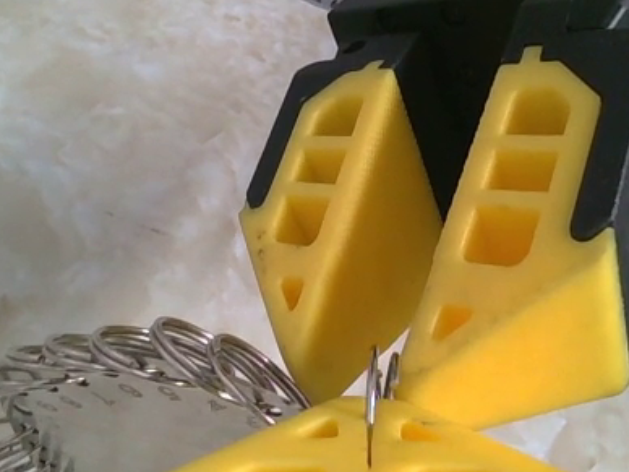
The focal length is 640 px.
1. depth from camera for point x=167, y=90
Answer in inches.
16 in.
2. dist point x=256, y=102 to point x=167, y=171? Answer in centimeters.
10 cm.
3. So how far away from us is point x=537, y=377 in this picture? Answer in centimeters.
10 cm.
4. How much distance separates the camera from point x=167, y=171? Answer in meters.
0.37 m.
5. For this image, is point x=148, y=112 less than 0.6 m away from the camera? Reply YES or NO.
YES.
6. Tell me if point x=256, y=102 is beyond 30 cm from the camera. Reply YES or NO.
YES.
